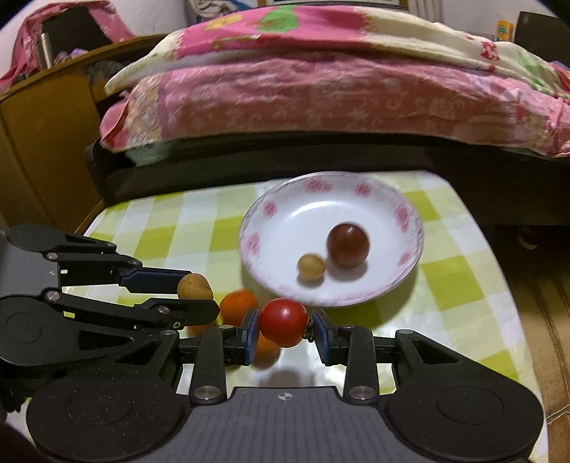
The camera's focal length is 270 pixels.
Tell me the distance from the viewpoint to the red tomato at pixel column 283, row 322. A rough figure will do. Its depth is about 0.13 metres.
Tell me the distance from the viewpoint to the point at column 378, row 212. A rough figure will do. Its depth is about 0.28 metres.
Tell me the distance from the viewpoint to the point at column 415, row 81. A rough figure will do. Its depth is about 0.26 metres.
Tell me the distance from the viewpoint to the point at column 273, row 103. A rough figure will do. Its depth is about 0.30 metres.
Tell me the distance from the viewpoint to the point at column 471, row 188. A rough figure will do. Its depth is about 0.34 metres.
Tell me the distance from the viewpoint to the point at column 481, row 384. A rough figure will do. Its depth is about 0.05 metres.
